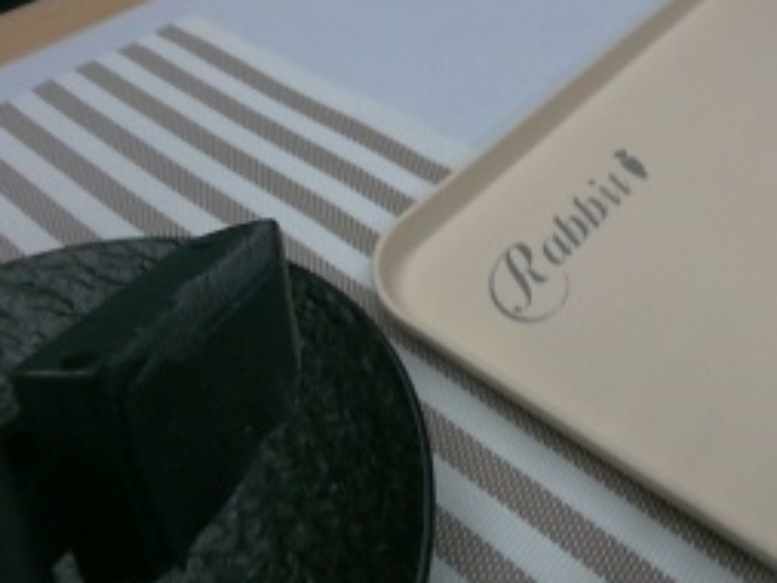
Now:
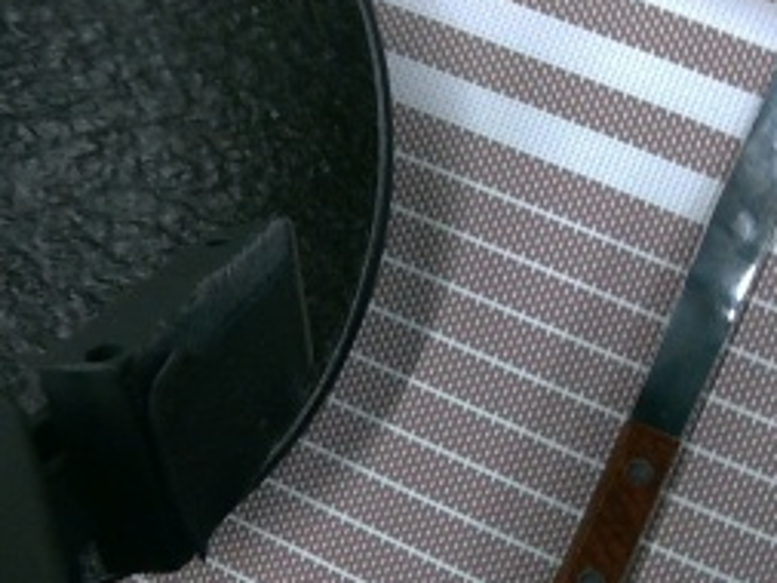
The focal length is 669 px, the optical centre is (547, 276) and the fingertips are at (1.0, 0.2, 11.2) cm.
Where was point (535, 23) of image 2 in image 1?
[581, 576]
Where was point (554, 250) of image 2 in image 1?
out of view
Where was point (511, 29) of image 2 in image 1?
[553, 573]
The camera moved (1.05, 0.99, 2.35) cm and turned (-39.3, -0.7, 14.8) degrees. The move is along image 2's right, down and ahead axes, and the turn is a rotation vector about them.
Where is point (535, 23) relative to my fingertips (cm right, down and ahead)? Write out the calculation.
Same point in image 1: (581, 576)
Lens distortion: too large to triangulate
Depth ~ 16.6 cm
Right of the camera = (x - centre x) * depth / focal length = (535 - 547) * 16.6 / 669 = -0.3 cm
Down from the camera = (y - centre y) * depth / focal length = (23 - 276) * 16.6 / 669 = -6.3 cm
Offset = (right, down, depth) - fingertips = (-0.3, -6.3, 16.6) - (1.0, 0.2, 11.2) = (-1.3, -6.5, 5.4) cm
Is that point where the fingertips would close? no
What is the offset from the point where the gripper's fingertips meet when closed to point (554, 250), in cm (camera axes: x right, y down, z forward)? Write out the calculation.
Same point in image 1: out of view, so can't triangulate
Depth ~ 16.3 cm
Right of the camera = (x - centre x) * depth / focal length = (554 - 547) * 16.3 / 669 = 0.2 cm
Down from the camera = (y - centre y) * depth / focal length = (250 - 276) * 16.3 / 669 = -0.6 cm
Offset = (right, down, depth) - fingertips = (0.2, -0.6, 16.3) - (1.0, 0.2, 11.2) = (-0.8, -0.8, 5.1) cm
Is that point where the fingertips would close? no
